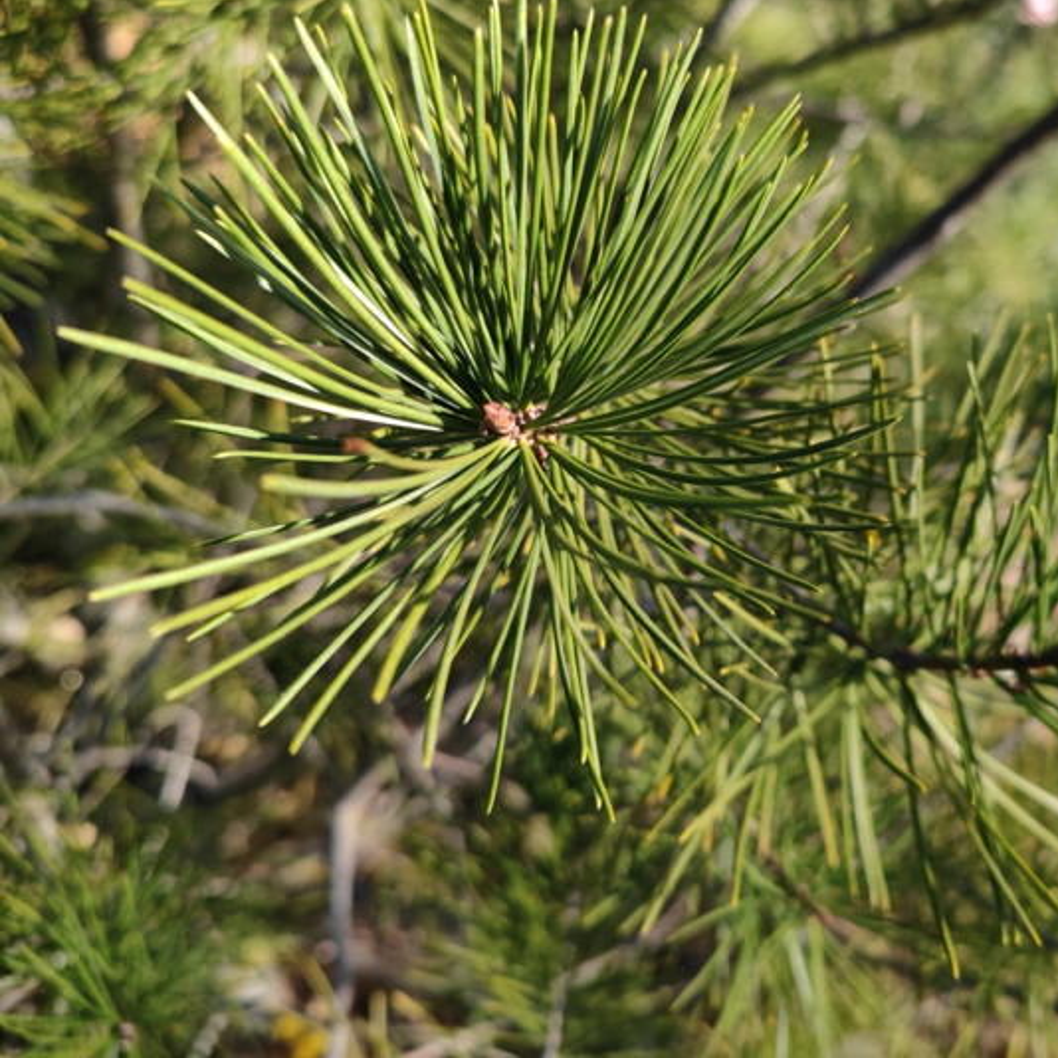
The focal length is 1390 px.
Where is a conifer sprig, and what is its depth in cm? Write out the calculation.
Pixel: (510, 365)
Opposite edges: (426, 757), (611, 20)
Size in the image = √((611 - 426)² + (757 - 20)²) = 760 px
Physical size ≈ 14.2 cm
Distance from the camera = focal length · physical size / size in the image = 1390 · 14.2 / 760 = 26.0 cm
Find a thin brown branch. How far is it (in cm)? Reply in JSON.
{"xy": [965, 664], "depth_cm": 30.2}
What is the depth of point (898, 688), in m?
0.316
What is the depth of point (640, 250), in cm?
25.5
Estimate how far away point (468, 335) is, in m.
0.260
